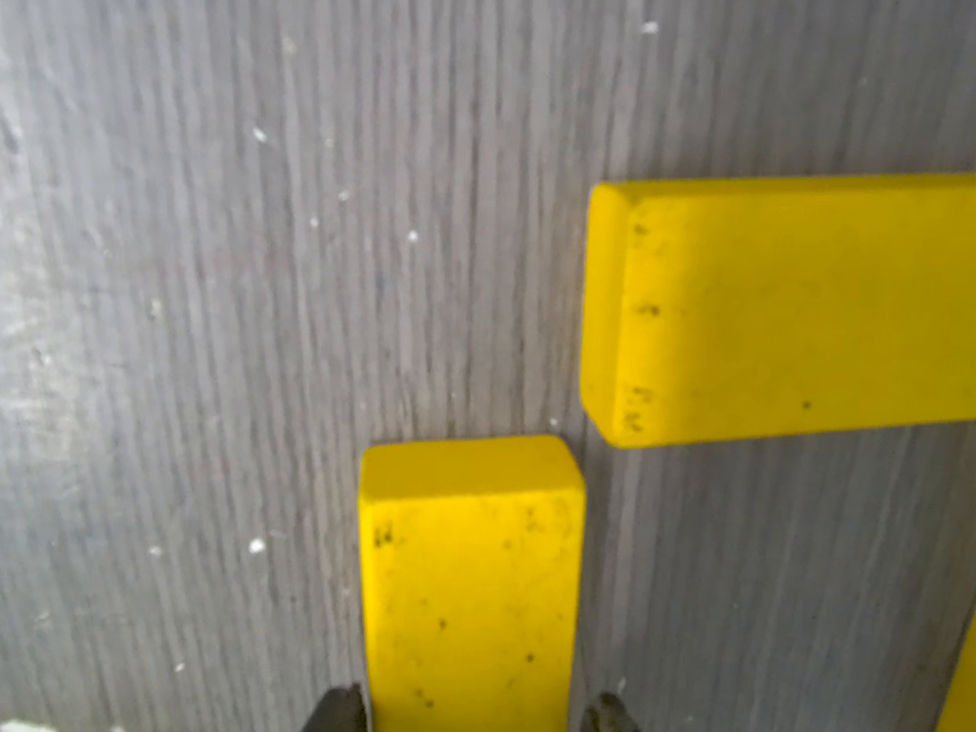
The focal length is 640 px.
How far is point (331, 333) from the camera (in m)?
0.084
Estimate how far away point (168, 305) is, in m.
0.080
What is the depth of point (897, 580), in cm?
11.2
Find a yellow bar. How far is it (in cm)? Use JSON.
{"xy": [472, 512], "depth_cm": 7.6}
